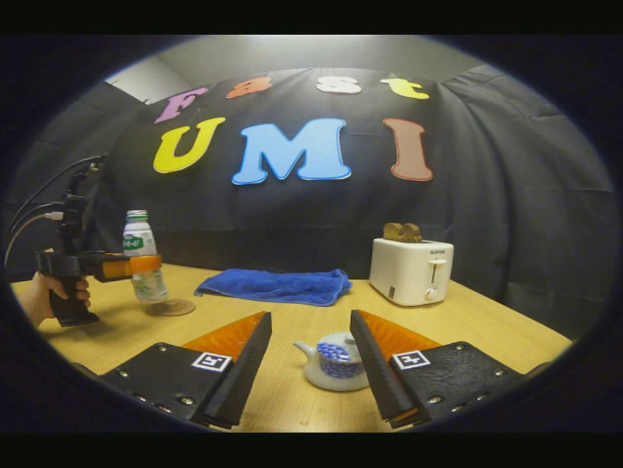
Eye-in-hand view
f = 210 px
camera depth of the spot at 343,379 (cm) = 13.9
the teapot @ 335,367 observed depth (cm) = 14.0
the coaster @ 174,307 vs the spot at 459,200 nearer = coaster @ 174,307
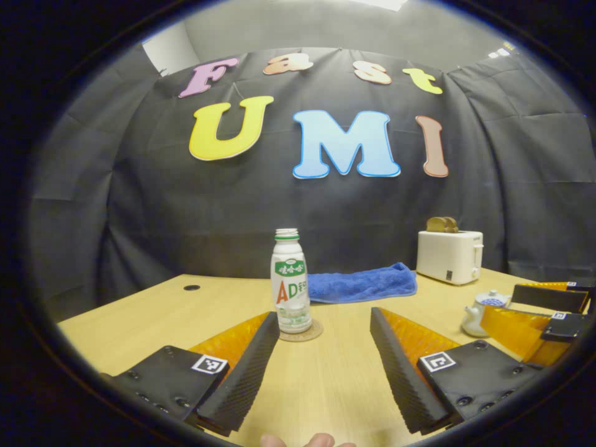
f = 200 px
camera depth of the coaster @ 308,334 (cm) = 30.4
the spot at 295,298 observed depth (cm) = 30.1
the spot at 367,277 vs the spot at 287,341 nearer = spot at 287,341
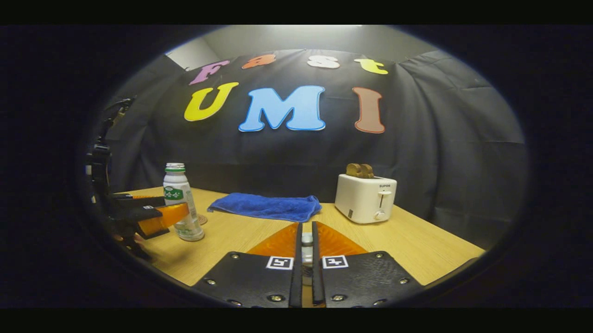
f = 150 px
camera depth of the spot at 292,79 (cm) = 59.6
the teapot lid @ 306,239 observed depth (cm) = 10.8
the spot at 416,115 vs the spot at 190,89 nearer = spot at 416,115
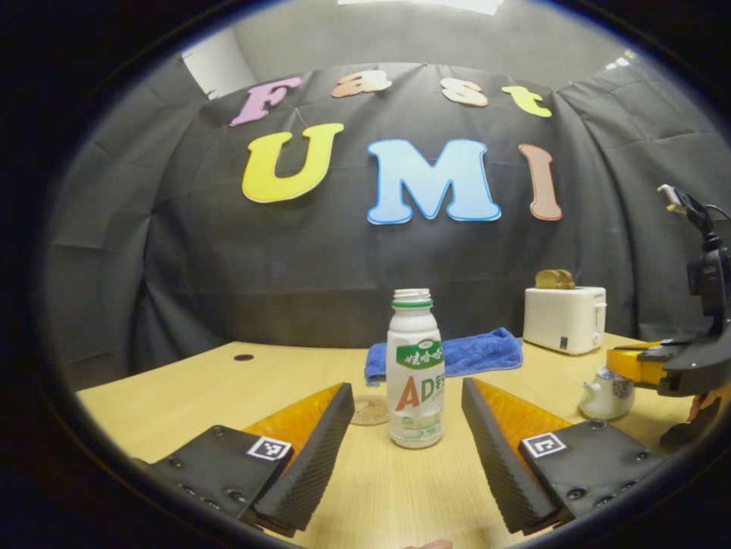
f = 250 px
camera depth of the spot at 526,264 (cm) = 59.9
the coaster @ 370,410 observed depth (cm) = 30.4
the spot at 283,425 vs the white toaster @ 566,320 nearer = spot at 283,425
